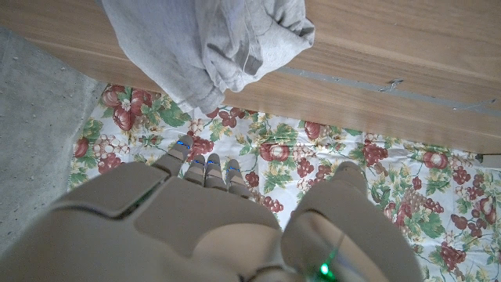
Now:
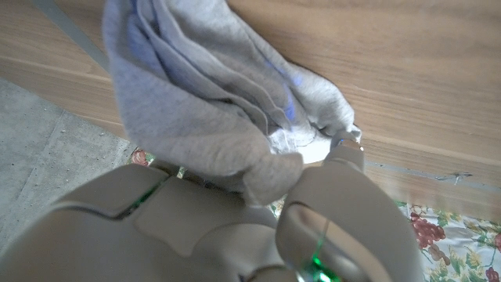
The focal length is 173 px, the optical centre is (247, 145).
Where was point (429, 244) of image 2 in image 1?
[375, 162]
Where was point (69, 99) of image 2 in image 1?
[14, 11]
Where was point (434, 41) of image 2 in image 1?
out of view
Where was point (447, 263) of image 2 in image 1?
[386, 175]
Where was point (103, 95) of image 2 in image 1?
[58, 0]
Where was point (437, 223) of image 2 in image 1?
[384, 146]
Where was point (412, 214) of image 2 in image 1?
[366, 140]
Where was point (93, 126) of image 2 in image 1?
[51, 57]
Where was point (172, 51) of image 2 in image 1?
out of view
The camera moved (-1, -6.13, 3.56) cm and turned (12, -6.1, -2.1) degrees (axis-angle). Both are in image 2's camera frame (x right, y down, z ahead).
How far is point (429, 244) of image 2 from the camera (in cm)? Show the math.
Same point in image 1: (375, 162)
Lens distortion: small, but non-square pixels can throw off triangulation
Depth by eye ≈ 45.9 cm
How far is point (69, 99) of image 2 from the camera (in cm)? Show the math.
Same point in image 1: (14, 11)
Lens distortion: small, but non-square pixels can throw off triangulation
Depth by eye ≈ 27.7 cm
